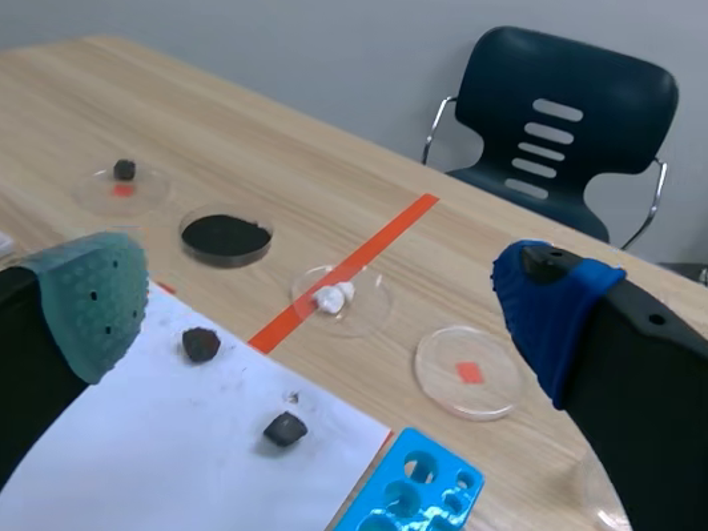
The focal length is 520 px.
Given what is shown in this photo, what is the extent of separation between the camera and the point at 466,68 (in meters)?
1.15

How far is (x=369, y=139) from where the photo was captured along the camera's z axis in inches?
55.38

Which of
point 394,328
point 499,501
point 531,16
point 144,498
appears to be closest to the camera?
point 144,498

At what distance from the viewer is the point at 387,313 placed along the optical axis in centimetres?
47.2

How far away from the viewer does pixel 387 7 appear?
1.17 meters

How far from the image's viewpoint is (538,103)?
1191mm

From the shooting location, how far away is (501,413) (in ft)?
1.32

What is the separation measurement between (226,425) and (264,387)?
0.129 ft

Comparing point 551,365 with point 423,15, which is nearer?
point 551,365

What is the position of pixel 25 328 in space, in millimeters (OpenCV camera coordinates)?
(-56, 11, 90)

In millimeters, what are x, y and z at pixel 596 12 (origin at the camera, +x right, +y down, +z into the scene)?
(567, -591, 1167)

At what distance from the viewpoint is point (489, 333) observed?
1.536 feet

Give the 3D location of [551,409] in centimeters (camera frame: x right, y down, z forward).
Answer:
(15.8, 11.5, 41.5)

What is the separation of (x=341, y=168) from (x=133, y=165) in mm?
242

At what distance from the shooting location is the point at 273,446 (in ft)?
1.17

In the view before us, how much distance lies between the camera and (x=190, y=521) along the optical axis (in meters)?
0.31

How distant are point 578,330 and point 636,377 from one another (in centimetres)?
1.6

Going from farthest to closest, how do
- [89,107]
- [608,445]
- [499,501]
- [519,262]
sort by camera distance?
1. [89,107]
2. [499,501]
3. [519,262]
4. [608,445]

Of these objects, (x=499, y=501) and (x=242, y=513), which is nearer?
(x=242, y=513)

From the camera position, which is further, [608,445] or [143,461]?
[143,461]

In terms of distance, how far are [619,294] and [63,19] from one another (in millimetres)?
1441

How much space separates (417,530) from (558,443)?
0.18 metres

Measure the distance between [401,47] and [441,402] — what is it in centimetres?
104.8
